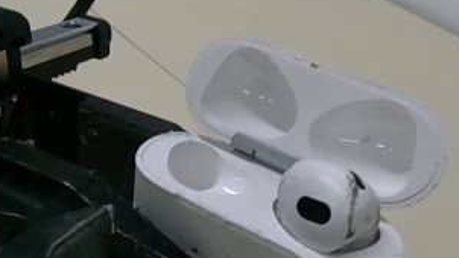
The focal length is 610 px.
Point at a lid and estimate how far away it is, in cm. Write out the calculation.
Pixel: (254, 90)
Edge pixels: (193, 68), (443, 169)
Apparent size = sqrt((443 - 193)^2 + (169 - 68)^2) = 270 px
True size: about 5.4 cm
Depth = focal length * true size / apparent size = 610 * 5.4 / 270 = 12.2 cm
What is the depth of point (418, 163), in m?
0.11
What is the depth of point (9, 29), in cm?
14.9
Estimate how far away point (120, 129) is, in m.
0.14
